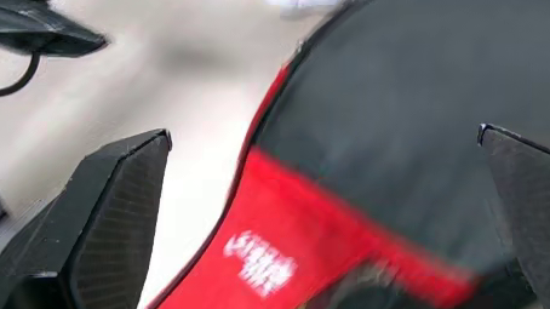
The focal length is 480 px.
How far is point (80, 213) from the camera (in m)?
0.067
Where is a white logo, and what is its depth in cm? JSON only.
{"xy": [268, 270], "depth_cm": 21.0}
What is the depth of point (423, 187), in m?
0.201
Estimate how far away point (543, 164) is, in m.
0.081
